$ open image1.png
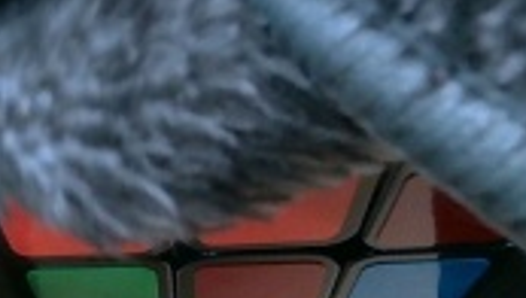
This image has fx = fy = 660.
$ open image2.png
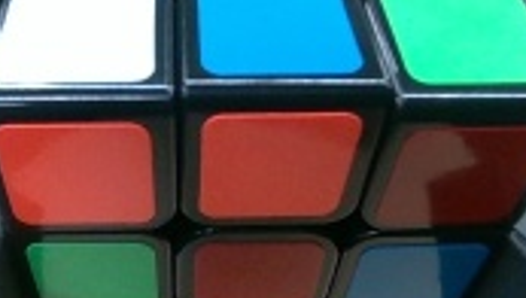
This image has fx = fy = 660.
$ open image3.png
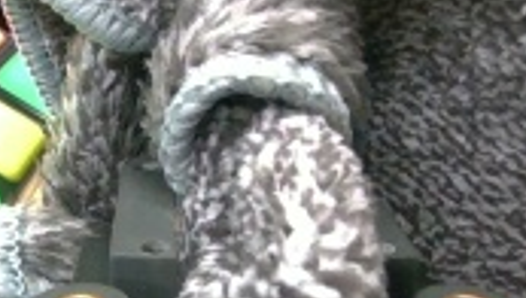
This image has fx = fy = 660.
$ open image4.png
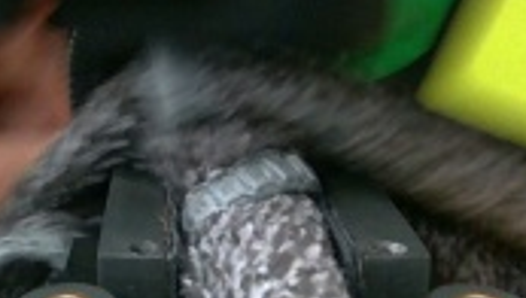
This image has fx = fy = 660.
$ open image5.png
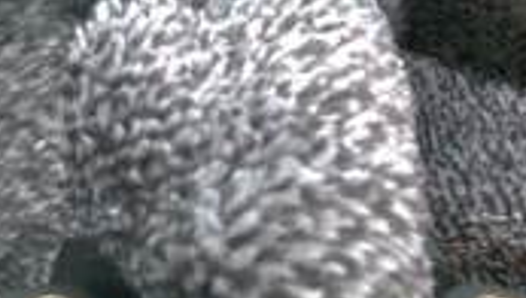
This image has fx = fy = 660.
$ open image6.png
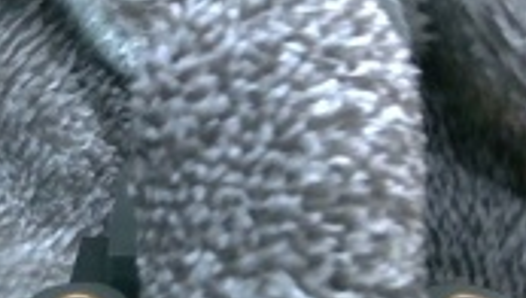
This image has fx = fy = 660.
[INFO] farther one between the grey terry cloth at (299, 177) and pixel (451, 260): pixel (451, 260)
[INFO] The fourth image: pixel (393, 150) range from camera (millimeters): 108
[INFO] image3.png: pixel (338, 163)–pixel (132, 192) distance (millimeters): 29
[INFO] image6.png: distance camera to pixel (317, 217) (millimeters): 66
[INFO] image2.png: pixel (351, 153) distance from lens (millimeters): 69
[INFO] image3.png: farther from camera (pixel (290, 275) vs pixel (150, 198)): pixel (150, 198)
